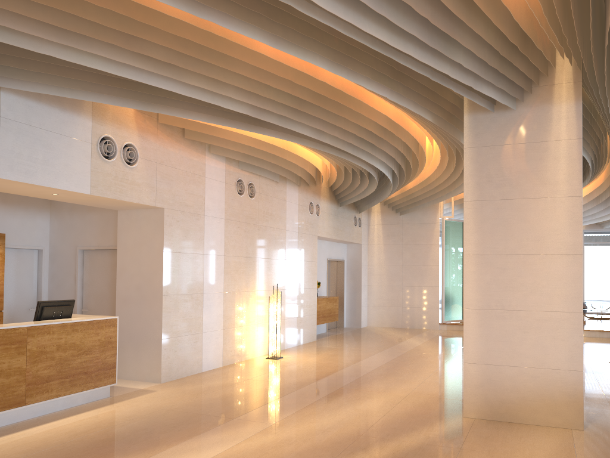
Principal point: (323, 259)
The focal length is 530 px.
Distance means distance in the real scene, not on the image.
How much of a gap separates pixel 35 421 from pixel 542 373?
18.2 ft

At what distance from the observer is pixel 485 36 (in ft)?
15.6

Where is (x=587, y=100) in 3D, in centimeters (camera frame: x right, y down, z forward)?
(356, -214, 713)

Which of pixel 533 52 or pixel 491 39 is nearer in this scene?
pixel 491 39

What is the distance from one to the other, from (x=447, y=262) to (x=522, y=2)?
1175cm

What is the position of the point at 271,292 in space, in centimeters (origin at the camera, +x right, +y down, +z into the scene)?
(-107, 68, 1098)

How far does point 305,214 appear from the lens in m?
12.5

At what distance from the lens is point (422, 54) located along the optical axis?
4.64m

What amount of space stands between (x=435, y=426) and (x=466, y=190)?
2.69 m

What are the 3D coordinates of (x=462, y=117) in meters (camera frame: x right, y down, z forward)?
(1.83, -1.87, 6.95)

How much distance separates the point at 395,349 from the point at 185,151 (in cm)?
619

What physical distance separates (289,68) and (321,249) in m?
8.97

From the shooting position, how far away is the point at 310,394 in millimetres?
7190

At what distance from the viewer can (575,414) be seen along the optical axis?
18.5 ft

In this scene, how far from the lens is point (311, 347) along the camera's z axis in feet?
38.6

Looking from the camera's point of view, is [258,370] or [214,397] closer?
[214,397]

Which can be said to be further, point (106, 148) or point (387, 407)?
point (106, 148)

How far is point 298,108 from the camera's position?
21.4 feet

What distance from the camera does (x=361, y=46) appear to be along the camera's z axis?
499cm

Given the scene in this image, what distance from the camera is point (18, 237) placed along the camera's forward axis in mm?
8519

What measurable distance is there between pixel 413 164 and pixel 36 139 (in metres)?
8.06

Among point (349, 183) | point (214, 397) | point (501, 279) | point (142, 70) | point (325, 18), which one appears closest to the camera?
point (325, 18)

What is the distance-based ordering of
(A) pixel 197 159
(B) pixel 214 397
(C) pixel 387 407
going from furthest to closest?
1. (A) pixel 197 159
2. (B) pixel 214 397
3. (C) pixel 387 407
